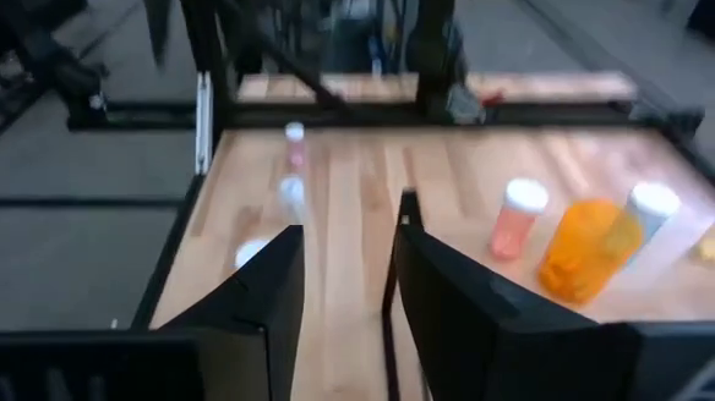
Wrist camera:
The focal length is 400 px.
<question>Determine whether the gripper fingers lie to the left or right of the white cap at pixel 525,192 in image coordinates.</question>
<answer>left</answer>
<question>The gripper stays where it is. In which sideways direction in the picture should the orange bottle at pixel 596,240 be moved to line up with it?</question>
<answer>left</answer>
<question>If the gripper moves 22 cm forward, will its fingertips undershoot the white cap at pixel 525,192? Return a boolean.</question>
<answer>false</answer>
